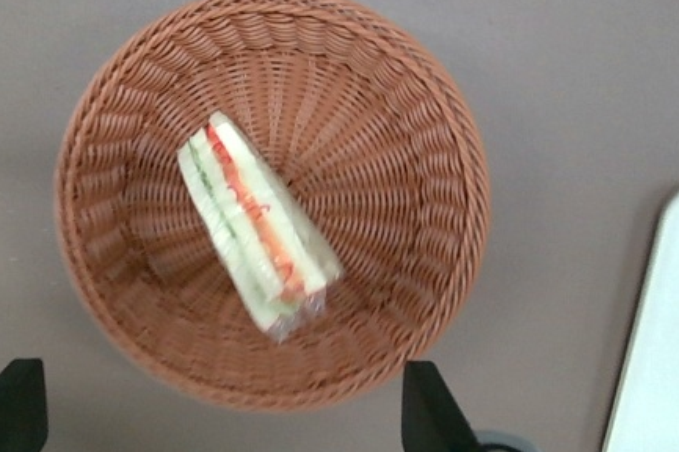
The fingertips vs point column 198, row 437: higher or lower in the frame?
higher

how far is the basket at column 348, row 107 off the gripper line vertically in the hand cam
up 5.4cm

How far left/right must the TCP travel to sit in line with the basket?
right 6.8cm

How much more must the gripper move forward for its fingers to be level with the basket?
29.0cm

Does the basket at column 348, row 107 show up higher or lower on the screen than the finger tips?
higher

